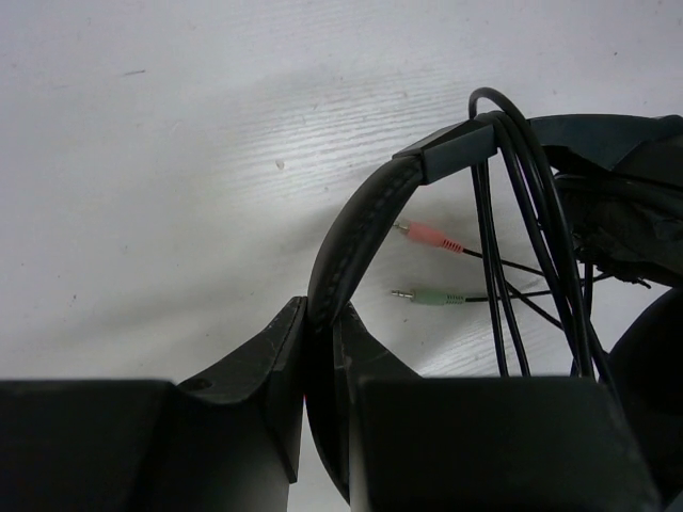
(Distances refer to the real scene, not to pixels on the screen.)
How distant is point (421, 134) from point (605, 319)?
17.4 cm

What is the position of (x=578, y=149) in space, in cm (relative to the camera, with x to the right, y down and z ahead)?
(7.4, -3.5, 13.0)

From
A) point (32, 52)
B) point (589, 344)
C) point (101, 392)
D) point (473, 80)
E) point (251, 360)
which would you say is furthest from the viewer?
point (473, 80)

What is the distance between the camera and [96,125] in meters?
0.202

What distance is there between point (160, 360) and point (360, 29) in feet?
0.677

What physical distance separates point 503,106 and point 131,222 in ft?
0.583

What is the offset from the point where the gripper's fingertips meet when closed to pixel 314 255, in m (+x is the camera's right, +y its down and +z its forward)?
(-0.011, -0.020, 0.080)

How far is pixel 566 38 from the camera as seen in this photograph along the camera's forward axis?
252mm

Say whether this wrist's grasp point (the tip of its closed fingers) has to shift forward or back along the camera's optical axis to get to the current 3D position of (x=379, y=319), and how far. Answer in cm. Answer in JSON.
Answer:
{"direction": "forward", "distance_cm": 9.1}

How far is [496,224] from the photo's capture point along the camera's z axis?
251mm

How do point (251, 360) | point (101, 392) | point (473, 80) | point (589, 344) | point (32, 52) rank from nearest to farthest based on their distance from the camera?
point (101, 392) → point (251, 360) → point (589, 344) → point (32, 52) → point (473, 80)

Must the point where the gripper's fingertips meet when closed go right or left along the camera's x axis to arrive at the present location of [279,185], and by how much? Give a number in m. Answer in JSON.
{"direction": "left", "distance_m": 0.029}

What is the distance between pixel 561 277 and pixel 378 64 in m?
0.161

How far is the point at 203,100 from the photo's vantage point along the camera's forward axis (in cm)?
21.1

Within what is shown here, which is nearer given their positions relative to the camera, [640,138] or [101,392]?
[101,392]

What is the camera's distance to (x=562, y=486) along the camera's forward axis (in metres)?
0.029

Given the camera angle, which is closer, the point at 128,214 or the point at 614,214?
the point at 614,214

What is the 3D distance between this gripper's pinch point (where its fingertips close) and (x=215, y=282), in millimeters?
94

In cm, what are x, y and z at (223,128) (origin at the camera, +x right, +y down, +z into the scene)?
(-6.2, -6.9, 21.4)

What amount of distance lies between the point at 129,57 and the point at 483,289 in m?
0.229

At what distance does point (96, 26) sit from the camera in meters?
0.198

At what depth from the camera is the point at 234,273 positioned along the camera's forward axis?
221 mm

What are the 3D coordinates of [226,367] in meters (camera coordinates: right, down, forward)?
(-0.024, 0.022, 0.085)

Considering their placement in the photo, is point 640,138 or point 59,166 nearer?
point 640,138

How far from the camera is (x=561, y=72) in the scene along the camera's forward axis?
0.830 feet

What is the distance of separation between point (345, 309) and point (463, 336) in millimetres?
146

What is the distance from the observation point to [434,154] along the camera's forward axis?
0.389 feet
